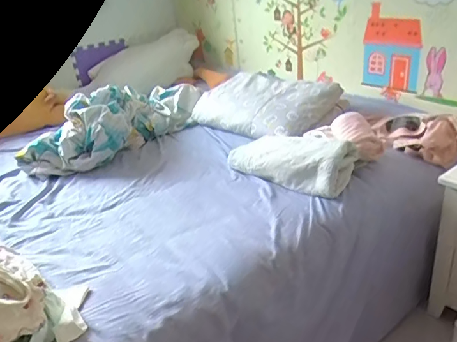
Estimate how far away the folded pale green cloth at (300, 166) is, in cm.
120.5
